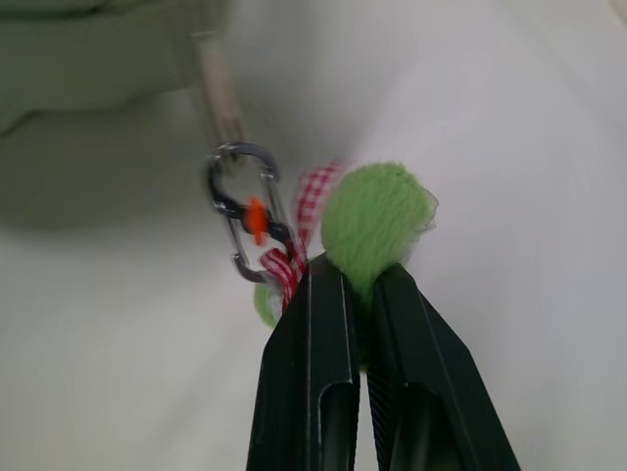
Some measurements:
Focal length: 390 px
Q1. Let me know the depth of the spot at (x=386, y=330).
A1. That's 67mm.

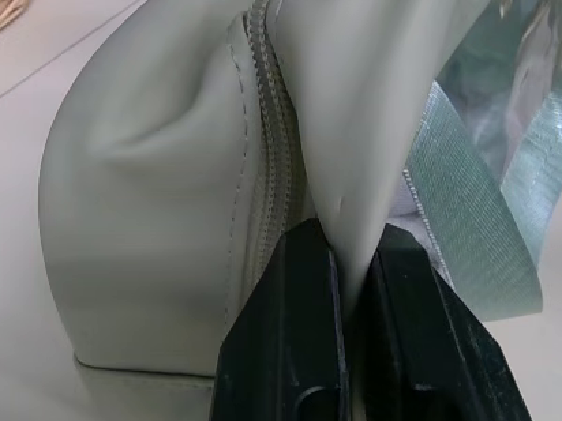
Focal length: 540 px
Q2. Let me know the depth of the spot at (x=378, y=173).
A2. That's 79mm.

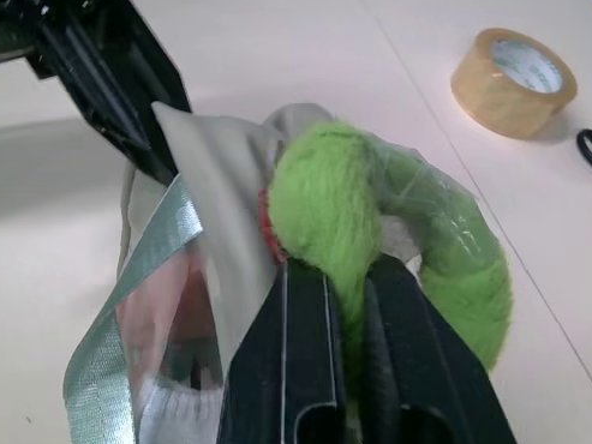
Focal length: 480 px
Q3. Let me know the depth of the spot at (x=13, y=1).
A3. That's 148mm.

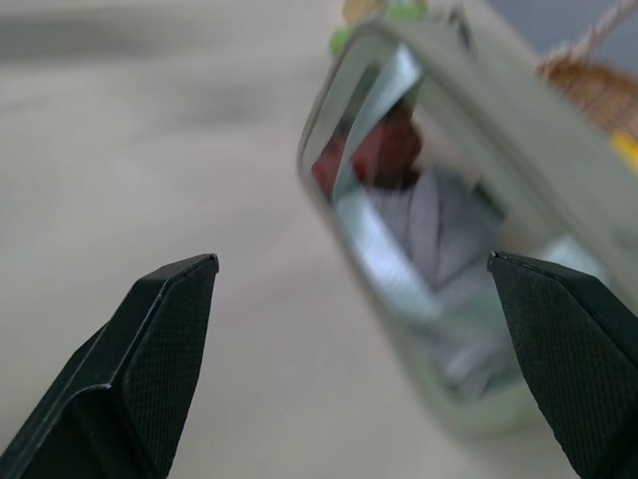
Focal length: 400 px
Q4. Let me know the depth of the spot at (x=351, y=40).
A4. That's 241mm.

